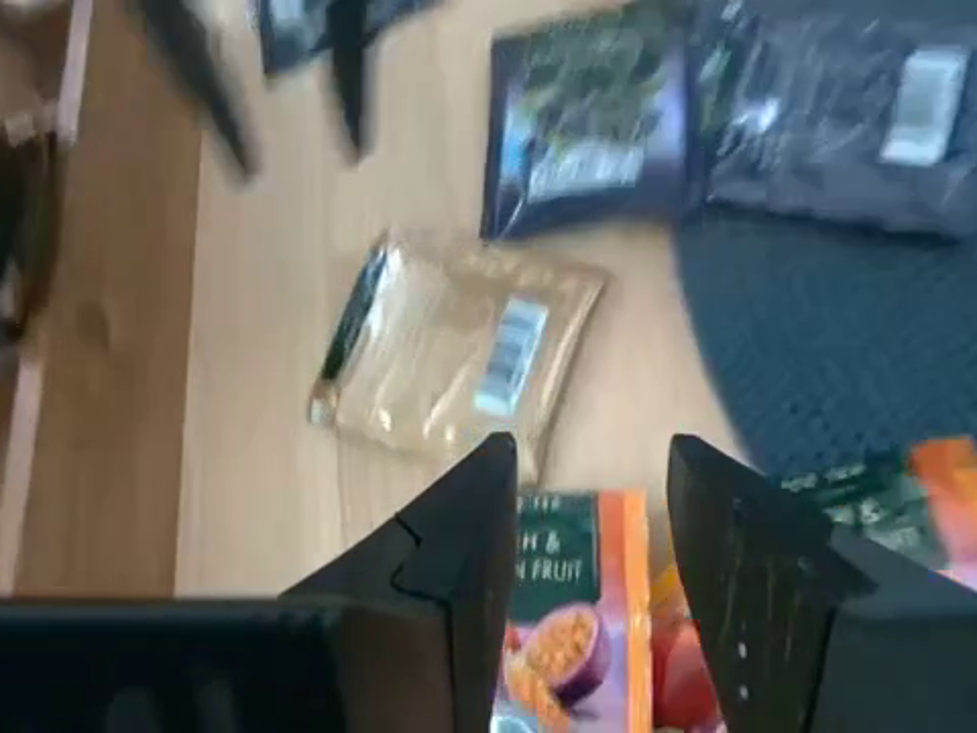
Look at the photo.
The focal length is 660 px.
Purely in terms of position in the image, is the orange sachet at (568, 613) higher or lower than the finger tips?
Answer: Lower.
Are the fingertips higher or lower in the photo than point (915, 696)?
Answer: Higher.
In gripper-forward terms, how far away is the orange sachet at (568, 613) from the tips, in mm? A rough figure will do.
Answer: 25 mm.
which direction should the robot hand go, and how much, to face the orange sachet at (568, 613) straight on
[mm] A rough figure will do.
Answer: Left 3 mm; down 50 mm.
